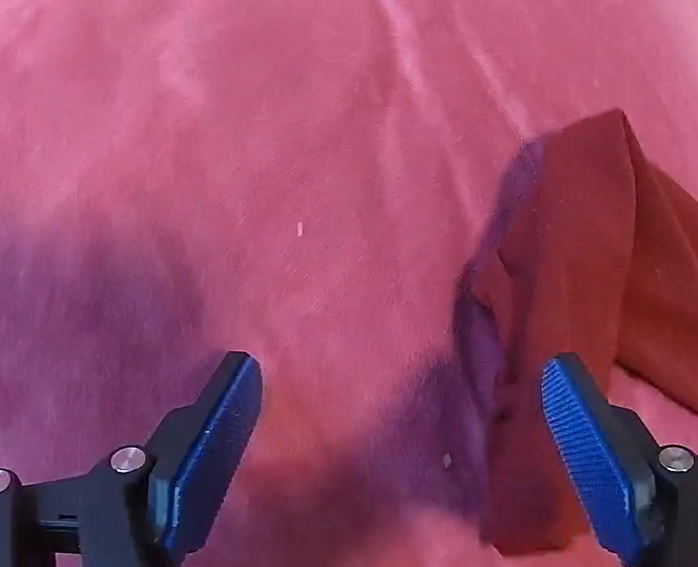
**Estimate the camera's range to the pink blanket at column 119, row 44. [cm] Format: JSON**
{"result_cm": 11.5}

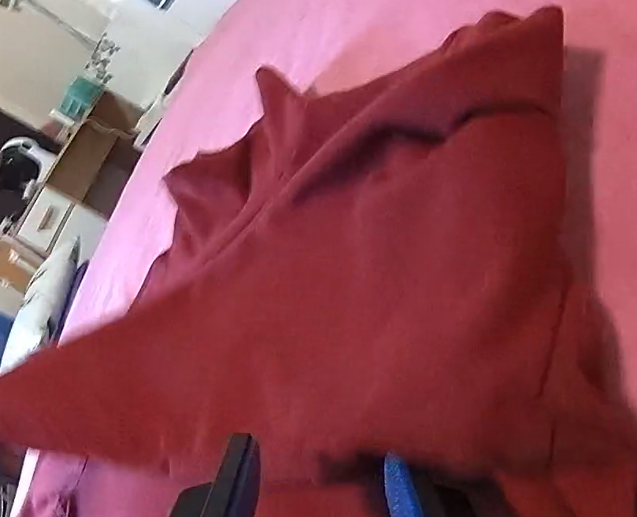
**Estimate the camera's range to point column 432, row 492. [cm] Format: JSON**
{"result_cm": 8.6}

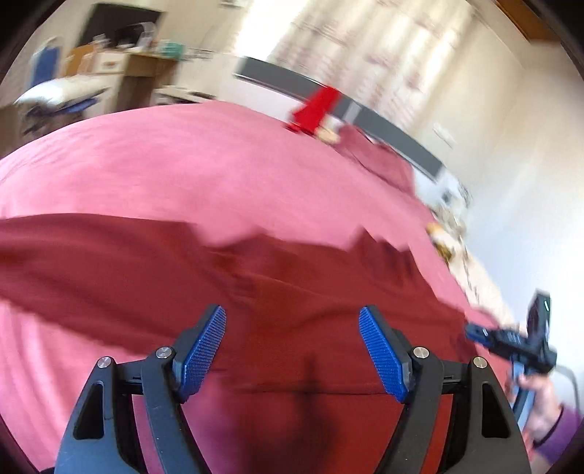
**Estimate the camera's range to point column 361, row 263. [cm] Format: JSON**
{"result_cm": 32.5}

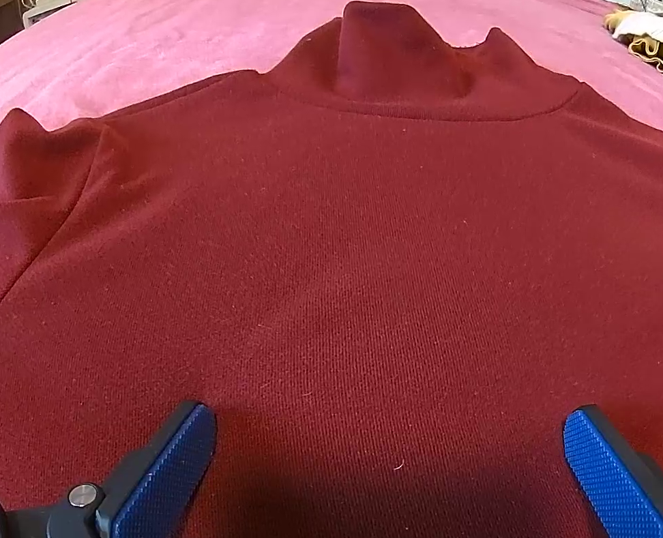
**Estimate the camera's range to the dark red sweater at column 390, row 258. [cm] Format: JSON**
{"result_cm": 12.7}

